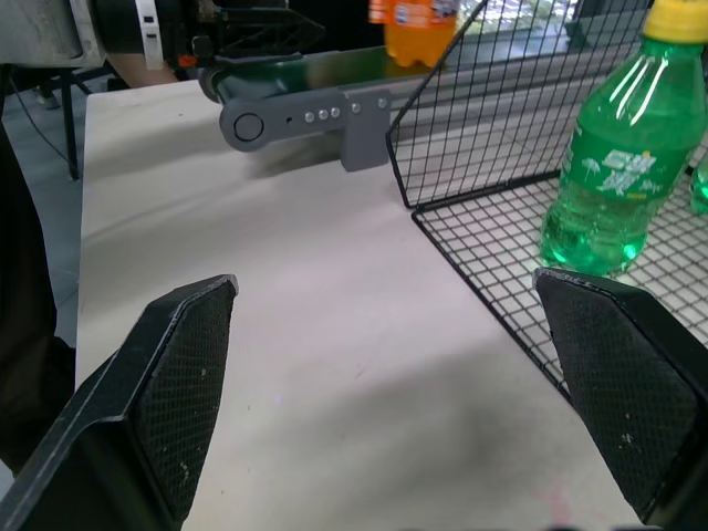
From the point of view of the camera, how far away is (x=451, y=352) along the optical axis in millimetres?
242

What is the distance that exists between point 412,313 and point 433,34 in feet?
0.784

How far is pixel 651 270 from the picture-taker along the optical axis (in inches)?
11.57

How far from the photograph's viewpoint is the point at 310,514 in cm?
17.9

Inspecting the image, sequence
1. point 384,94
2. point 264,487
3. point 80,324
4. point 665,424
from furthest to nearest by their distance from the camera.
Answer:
point 384,94, point 80,324, point 264,487, point 665,424

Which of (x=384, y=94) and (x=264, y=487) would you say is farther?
(x=384, y=94)

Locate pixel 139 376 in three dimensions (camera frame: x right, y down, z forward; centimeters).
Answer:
(-2.9, 1.6, 6.1)

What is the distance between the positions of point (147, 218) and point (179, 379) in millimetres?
287

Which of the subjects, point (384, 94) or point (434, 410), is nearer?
point (434, 410)

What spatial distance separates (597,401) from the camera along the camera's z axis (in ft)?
0.258

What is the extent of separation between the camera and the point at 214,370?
0.280ft

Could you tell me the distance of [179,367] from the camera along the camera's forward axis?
70 millimetres

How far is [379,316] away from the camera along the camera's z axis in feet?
0.847

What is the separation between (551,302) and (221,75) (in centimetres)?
33.3

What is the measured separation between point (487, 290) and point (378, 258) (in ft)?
0.240

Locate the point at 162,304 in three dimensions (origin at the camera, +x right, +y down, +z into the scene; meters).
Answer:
(-0.033, 0.007, 0.076)

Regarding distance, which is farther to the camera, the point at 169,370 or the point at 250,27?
the point at 250,27

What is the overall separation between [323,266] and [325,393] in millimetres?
93

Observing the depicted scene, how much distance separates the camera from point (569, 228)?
271mm

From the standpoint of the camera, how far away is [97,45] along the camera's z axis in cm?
24.7

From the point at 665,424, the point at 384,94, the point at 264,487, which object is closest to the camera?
the point at 665,424

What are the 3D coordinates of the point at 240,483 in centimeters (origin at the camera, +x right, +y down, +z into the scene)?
(-4.7, 9.5, 18.7)

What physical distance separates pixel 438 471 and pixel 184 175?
0.984ft
